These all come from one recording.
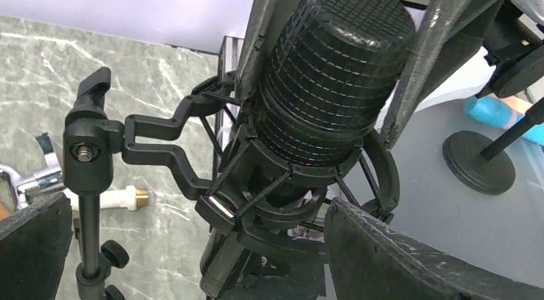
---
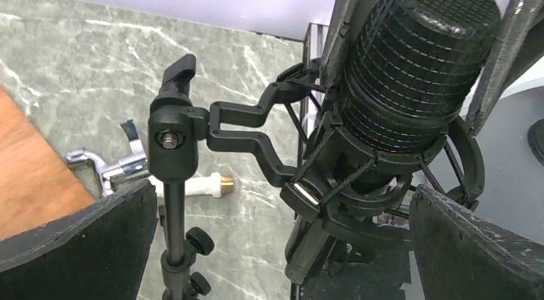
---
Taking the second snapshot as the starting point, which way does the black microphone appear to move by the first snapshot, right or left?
left
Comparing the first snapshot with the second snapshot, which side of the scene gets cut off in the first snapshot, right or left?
left
